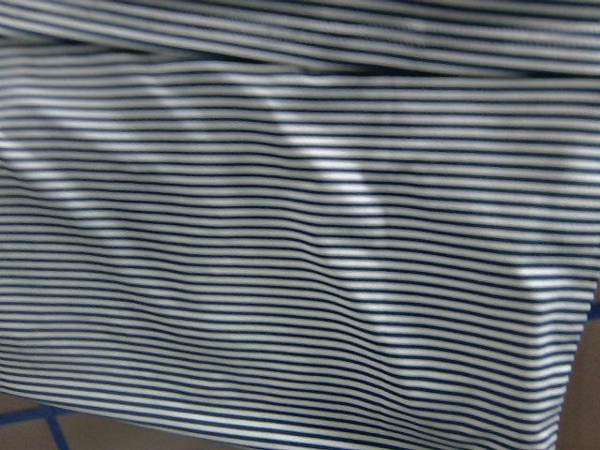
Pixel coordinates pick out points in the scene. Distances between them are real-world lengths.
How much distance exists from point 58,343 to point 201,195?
0.163 m

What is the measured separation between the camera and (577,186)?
0.232m

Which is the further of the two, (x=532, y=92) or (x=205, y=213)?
(x=205, y=213)

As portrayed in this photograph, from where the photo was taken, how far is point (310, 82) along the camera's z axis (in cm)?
24.4

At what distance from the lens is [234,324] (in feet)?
0.957

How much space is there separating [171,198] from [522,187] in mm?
208

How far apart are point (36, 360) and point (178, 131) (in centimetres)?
21.0

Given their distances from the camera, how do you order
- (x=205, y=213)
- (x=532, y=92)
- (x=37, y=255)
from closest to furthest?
(x=532, y=92)
(x=205, y=213)
(x=37, y=255)

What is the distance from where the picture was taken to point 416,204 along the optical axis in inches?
9.76

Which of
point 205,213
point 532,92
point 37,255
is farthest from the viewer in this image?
point 37,255

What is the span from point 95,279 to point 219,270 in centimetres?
9.3

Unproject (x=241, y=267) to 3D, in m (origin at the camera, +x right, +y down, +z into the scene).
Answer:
(-0.039, 0.028, 0.280)

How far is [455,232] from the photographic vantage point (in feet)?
0.809

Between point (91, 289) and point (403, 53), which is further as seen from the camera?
point (91, 289)

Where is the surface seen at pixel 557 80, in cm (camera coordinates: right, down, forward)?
(13.1, -7.4, 22.2)

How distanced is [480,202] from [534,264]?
0.047 metres

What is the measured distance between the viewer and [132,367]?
1.036ft

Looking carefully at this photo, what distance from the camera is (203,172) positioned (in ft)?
0.883

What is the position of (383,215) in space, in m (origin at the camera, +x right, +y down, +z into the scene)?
(0.048, -0.005, 0.253)

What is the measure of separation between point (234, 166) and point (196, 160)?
25 mm

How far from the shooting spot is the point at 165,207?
11.03 inches

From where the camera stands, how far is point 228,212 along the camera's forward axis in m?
0.272
